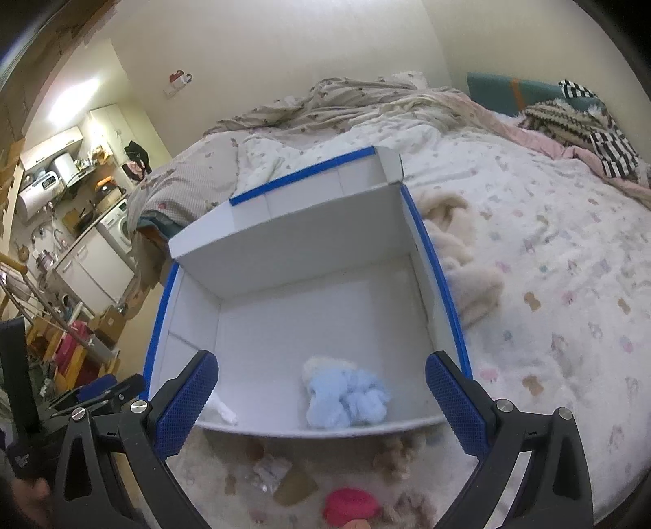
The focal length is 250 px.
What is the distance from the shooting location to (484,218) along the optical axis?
373 mm

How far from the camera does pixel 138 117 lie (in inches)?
90.30

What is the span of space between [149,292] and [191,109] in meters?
1.586

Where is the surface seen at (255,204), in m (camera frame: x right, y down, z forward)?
(-0.150, -0.171, 0.518)

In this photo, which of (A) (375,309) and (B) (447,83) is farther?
(B) (447,83)

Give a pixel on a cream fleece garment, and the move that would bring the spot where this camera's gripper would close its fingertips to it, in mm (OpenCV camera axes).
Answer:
[460, 261], offset (174, -64, 158)

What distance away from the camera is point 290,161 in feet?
3.237

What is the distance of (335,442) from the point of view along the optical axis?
0.236 meters

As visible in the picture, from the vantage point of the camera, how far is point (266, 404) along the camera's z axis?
0.289 meters

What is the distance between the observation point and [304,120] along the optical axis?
4.042ft

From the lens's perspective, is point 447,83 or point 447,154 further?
point 447,83

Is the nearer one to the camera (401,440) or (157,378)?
(401,440)

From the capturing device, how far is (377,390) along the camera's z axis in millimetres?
225

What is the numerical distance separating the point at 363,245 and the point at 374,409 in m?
0.205

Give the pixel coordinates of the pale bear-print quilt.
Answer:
(569, 285)

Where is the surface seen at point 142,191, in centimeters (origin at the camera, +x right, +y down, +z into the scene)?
(-70.4, -35.6, 73.9)

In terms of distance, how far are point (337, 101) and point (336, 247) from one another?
126.2 cm

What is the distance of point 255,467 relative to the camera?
217mm

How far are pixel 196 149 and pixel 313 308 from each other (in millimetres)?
1015
